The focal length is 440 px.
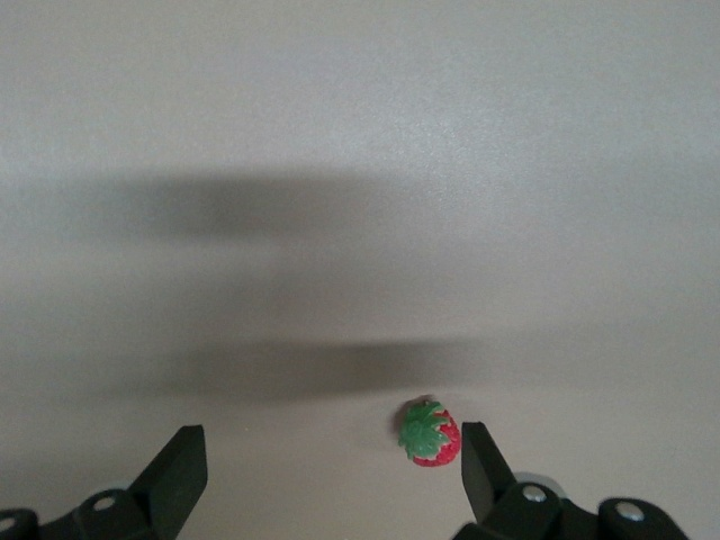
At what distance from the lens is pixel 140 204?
0.206 m

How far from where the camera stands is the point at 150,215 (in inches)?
8.17

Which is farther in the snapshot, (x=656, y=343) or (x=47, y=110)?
(x=656, y=343)

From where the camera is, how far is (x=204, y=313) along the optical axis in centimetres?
21.9

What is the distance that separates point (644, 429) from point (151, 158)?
0.298 metres

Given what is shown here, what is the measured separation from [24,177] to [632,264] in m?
0.301

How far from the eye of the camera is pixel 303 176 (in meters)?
0.207

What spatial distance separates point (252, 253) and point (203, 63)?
0.291ft

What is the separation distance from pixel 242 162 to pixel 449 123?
9.9 centimetres

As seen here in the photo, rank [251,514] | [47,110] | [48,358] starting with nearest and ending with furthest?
[47,110] < [48,358] < [251,514]

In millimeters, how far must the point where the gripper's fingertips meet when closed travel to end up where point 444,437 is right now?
74

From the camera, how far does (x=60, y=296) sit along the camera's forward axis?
213 mm

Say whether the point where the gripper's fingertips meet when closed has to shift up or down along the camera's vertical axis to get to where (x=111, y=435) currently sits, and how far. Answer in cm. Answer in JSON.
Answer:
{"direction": "down", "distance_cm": 2.8}

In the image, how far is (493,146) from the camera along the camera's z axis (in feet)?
0.682

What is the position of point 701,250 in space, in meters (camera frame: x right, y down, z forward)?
(0.175, -0.011, 0.223)

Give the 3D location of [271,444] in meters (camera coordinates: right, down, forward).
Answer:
(-0.050, 0.095, 0.237)

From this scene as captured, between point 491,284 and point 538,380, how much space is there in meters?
0.062

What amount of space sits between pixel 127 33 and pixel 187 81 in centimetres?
3.1

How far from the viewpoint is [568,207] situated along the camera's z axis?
0.216 meters

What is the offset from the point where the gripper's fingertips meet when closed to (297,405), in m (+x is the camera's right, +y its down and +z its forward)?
(-0.024, 0.012, 0.069)

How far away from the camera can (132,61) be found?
0.192 meters

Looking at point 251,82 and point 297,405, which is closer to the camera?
point 251,82

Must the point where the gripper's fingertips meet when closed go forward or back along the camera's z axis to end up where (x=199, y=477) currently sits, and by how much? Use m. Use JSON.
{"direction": "back", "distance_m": 0.020}

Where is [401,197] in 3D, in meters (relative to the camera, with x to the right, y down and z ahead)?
(0.019, -0.036, 0.211)

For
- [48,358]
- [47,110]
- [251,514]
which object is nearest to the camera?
[47,110]

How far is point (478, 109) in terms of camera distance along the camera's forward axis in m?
0.203
